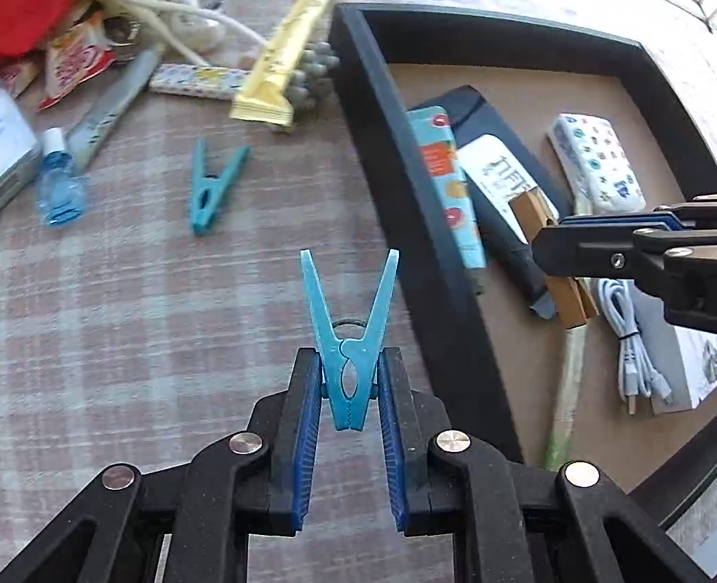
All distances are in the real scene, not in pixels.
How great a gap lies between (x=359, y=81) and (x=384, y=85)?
18mm

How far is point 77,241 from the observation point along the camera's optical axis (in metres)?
0.176

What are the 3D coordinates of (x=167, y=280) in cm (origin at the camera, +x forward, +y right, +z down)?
(18.3, -8.9, -0.4)

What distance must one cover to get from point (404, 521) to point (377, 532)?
5.07 inches

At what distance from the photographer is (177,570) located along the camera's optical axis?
0.045 meters

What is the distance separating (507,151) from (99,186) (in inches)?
9.03

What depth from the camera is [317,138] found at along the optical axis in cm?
22.0

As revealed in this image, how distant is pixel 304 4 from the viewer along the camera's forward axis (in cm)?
20.6

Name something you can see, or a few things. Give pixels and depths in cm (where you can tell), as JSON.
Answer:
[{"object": "light-blue plastic clothes peg", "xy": [365, 356], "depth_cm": 10.8}, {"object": "small clear-blue bottle", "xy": [62, 189]}, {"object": "pink-and-white checked tablecloth", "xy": [83, 334], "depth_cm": 16.7}, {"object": "long yellow sachet", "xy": [298, 39], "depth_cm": 17.8}]

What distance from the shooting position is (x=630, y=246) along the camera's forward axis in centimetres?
10.1

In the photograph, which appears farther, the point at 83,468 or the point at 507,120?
the point at 507,120

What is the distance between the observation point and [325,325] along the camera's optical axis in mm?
111

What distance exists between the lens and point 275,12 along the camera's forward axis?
24.3cm

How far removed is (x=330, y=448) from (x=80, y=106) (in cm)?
23.5

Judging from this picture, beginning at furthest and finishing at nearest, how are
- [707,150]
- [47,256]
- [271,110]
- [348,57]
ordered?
[707,150]
[348,57]
[47,256]
[271,110]

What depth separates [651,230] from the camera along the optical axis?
100 mm

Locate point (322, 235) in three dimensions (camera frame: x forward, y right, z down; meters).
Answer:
(0.205, -0.018, -0.027)

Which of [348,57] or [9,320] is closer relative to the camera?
[9,320]
